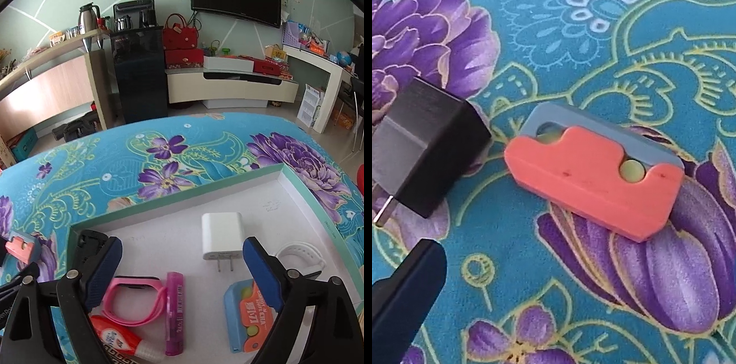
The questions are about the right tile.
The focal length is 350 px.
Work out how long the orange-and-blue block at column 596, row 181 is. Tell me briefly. 68 mm end to end.
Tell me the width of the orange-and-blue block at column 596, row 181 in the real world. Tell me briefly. Looks like 40 mm.
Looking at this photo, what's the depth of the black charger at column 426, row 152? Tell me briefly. Depth: 128 mm.
